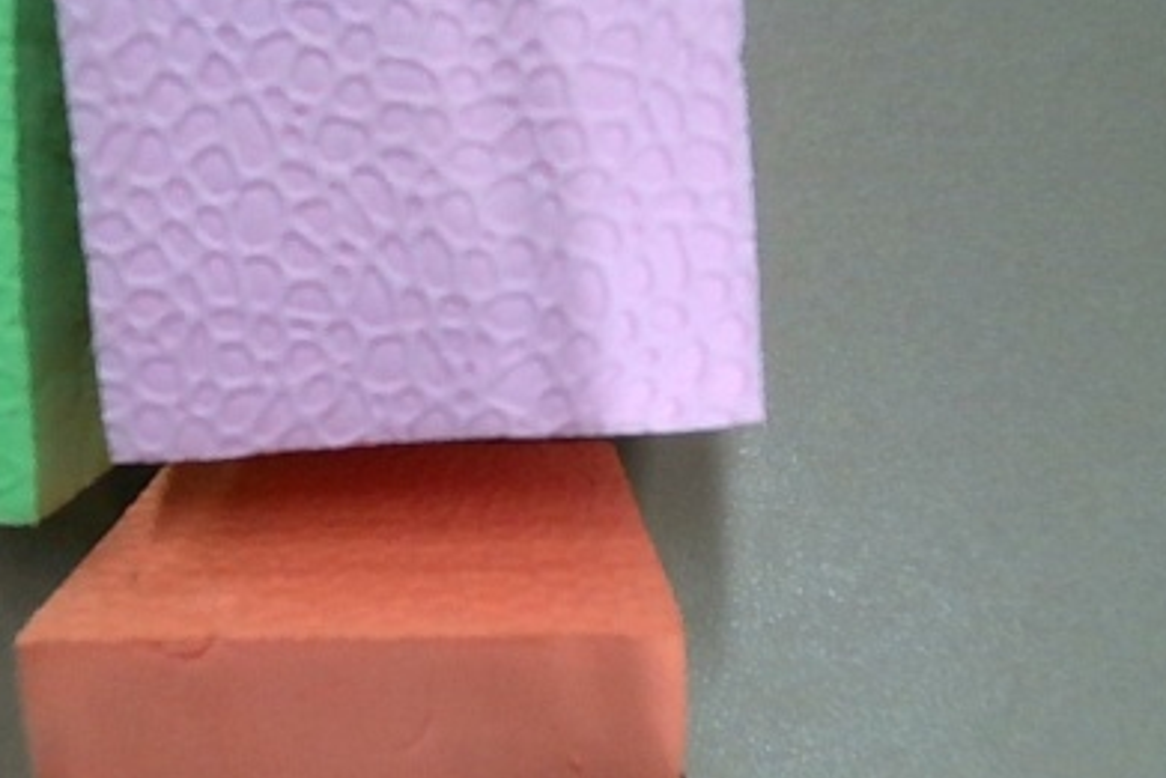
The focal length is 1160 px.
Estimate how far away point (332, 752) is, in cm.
10.2
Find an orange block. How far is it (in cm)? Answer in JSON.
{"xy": [356, 699], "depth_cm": 10.1}
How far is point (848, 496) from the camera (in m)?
0.169
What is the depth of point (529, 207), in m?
0.103
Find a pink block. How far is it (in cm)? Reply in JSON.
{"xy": [401, 28], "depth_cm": 10.1}
